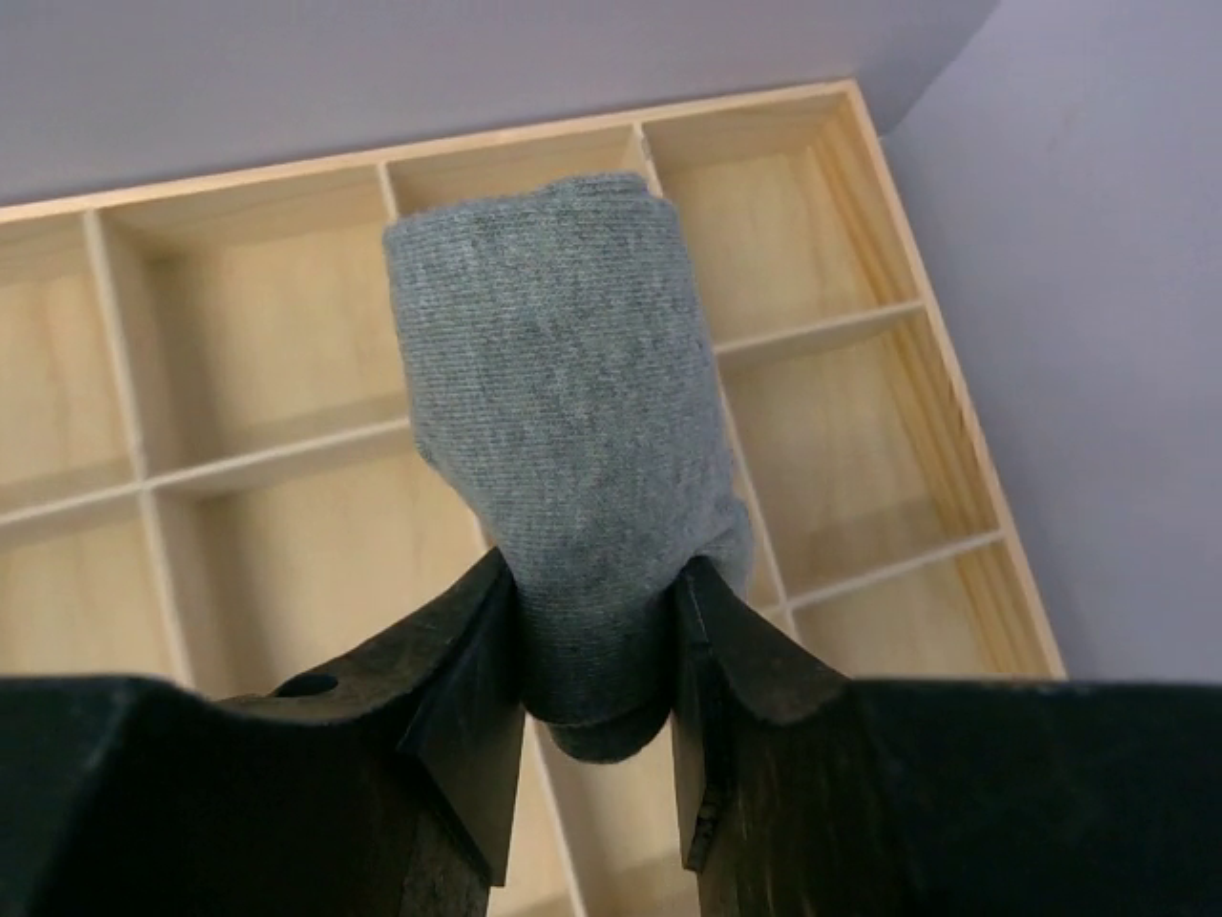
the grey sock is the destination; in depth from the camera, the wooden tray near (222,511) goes closer
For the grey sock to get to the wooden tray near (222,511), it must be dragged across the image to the left.
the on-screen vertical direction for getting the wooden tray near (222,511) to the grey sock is up
